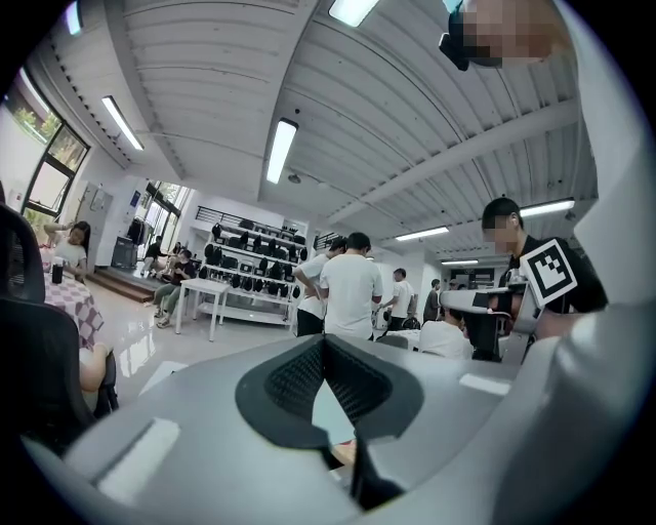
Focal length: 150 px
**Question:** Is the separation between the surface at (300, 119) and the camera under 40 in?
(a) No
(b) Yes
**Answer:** (a) No

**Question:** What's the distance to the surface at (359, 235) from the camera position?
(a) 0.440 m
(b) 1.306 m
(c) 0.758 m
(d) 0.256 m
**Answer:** (b) 1.306 m

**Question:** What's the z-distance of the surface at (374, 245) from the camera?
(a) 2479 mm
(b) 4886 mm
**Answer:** (b) 4886 mm

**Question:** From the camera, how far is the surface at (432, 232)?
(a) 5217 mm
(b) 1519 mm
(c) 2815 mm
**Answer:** (c) 2815 mm

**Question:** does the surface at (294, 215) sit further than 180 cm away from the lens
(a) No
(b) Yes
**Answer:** (b) Yes

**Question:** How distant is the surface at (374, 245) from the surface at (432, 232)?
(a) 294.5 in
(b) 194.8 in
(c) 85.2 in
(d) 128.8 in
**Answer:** (c) 85.2 in

